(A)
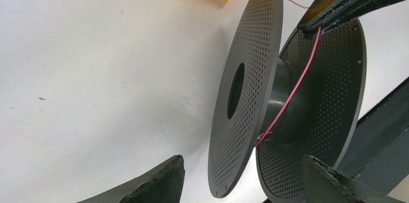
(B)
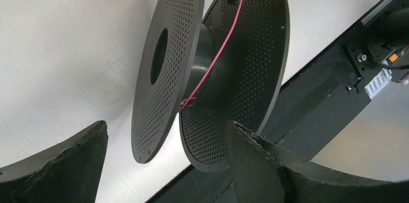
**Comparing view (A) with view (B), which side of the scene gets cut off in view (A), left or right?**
Right.

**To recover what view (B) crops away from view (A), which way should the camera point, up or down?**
Up.

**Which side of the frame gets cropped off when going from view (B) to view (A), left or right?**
Right.

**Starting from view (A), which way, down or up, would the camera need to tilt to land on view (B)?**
Down.

